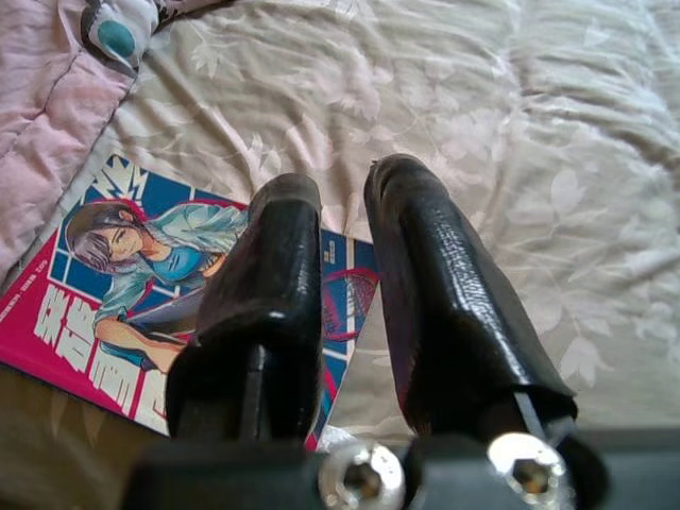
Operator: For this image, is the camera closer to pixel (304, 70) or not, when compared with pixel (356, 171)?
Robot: no
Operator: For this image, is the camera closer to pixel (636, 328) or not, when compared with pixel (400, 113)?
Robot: yes
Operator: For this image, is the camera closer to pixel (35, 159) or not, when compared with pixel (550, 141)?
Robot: yes
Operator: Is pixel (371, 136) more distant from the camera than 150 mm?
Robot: yes
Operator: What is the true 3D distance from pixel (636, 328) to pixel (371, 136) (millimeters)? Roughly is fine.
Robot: about 230 mm
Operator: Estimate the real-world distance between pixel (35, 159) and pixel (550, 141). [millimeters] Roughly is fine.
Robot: about 388 mm
